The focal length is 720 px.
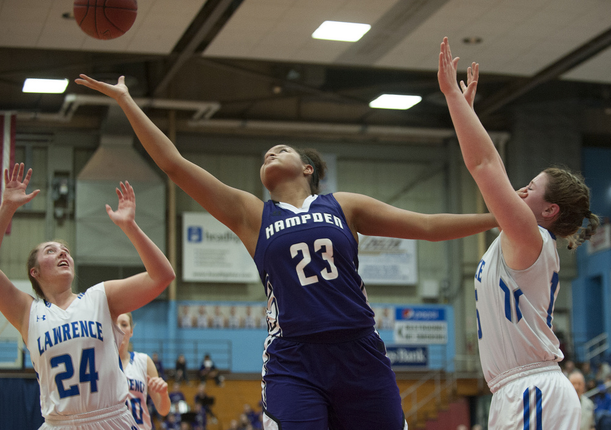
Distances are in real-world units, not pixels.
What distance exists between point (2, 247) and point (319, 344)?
742 inches

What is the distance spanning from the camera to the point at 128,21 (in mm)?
8172

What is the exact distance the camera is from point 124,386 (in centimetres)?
408

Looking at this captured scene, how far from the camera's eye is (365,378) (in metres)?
3.09

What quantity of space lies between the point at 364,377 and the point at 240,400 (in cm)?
1727

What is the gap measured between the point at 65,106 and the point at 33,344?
1718cm

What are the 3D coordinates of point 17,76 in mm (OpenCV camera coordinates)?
(-7477, -3588, 18641)

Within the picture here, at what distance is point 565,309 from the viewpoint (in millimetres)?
22625

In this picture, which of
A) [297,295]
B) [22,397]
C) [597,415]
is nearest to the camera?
[297,295]

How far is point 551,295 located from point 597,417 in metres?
13.7

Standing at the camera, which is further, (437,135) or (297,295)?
(437,135)

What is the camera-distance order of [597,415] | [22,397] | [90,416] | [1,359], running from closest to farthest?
[90,416]
[22,397]
[597,415]
[1,359]

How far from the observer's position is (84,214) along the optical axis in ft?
66.6

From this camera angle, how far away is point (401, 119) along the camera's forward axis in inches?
925

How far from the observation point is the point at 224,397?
63.9ft

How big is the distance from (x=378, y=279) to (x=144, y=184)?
7799mm

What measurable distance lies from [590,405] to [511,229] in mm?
10900

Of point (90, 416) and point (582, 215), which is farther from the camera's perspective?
point (90, 416)

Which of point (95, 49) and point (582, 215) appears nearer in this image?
point (582, 215)

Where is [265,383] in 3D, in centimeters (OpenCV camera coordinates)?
(-17, 74, 315)

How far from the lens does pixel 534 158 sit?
22.0 m

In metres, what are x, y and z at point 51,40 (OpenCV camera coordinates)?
(-5.61, -3.86, 15.84)

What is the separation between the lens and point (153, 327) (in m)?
20.8
